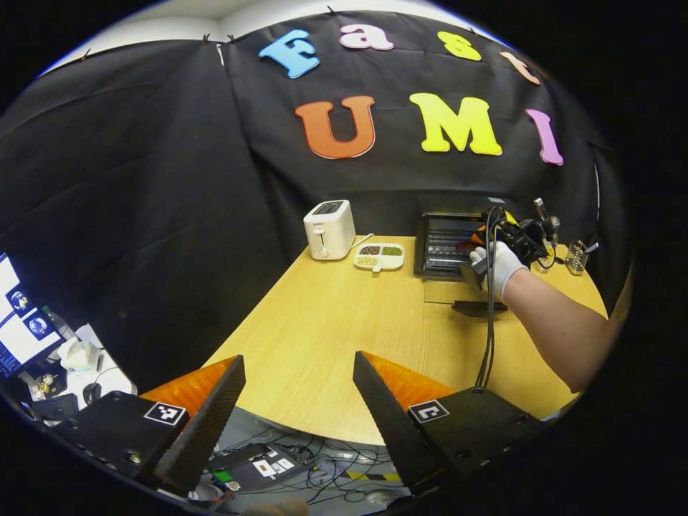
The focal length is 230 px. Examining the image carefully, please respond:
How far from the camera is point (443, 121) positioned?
665 millimetres

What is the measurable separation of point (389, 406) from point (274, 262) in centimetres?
97.4

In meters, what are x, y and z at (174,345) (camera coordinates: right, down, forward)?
(-0.641, 0.395, 0.647)

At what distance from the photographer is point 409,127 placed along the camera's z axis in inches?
28.13

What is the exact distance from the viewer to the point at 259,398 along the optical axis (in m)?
0.312

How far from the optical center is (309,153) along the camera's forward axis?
814 millimetres

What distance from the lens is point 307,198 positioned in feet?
2.995

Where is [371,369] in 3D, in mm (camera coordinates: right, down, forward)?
(19, 74, 120)

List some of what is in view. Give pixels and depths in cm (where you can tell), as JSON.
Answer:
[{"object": "wire basket", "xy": [575, 256]}, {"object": "black electric oven", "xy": [445, 239], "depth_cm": 70.3}, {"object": "wooden table", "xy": [332, 322], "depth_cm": 49.7}, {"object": "white toaster", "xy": [330, 229], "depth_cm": 68.0}]

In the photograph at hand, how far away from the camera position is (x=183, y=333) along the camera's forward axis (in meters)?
0.680

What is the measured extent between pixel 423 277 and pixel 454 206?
9.58 inches

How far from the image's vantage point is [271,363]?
15.40 inches

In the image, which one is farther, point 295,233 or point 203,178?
point 295,233

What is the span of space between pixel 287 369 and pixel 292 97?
1.026 metres

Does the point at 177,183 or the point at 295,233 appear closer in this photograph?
the point at 177,183

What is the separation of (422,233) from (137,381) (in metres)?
1.170

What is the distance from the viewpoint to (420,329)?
0.450 meters

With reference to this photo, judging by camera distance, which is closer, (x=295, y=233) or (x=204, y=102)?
(x=204, y=102)
